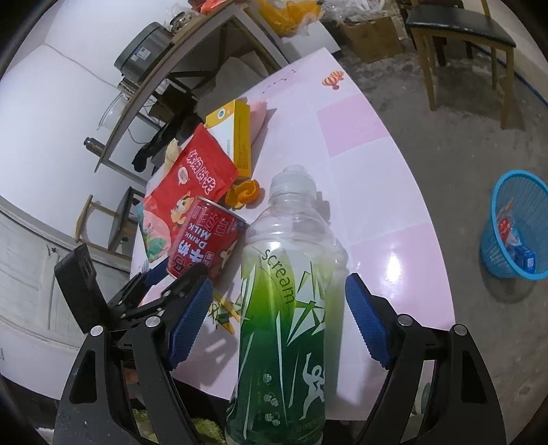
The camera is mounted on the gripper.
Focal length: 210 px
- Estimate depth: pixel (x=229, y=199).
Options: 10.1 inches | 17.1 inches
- 10.1 inches
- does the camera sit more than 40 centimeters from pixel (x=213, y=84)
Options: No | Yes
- Yes
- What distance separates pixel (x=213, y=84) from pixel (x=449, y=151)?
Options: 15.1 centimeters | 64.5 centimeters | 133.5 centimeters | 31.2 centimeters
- 133.5 centimeters
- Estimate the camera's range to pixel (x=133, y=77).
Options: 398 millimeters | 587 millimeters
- 587 millimeters
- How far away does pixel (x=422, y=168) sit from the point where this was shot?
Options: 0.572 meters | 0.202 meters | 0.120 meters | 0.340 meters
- 0.572 meters
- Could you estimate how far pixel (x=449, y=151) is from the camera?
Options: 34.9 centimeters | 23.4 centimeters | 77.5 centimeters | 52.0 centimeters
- 52.0 centimeters
